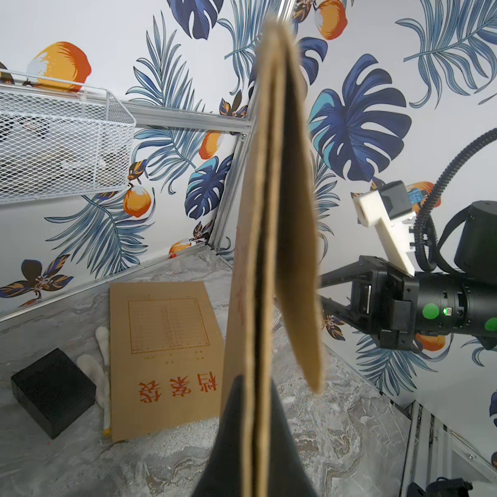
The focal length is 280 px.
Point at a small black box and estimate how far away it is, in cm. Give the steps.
Location: (53, 389)
Edge pixels: (30, 364), (78, 417)
Size in pixels = sqrt((78 - 30)^2 + (417 - 364)^2) = 72 px
Real size ≈ 10.8 cm
Depth = focal length * real size / size in pixels = 280 * 10.8 / 72 = 42.0 cm
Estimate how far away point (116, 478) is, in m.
0.40
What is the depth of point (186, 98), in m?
0.62
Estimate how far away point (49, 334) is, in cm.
52.9
